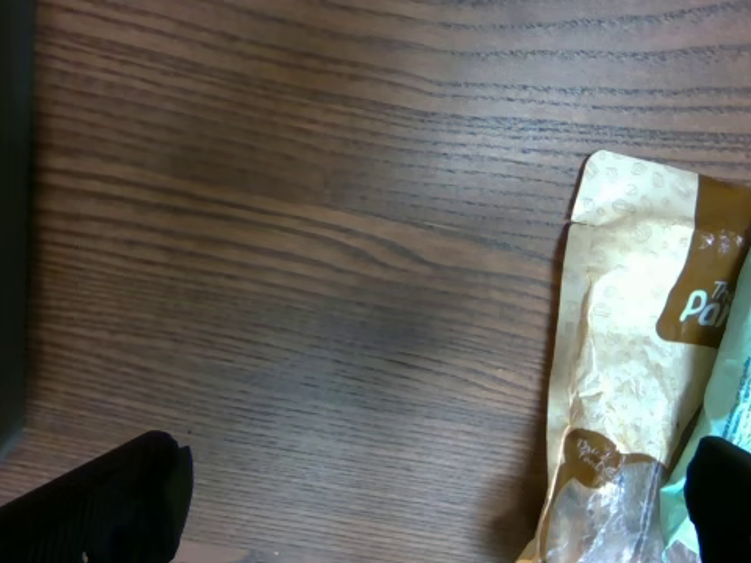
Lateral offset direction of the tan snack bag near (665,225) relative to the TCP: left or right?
Easy: right.
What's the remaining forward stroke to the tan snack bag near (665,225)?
The tan snack bag near (665,225): 10.7 centimetres.
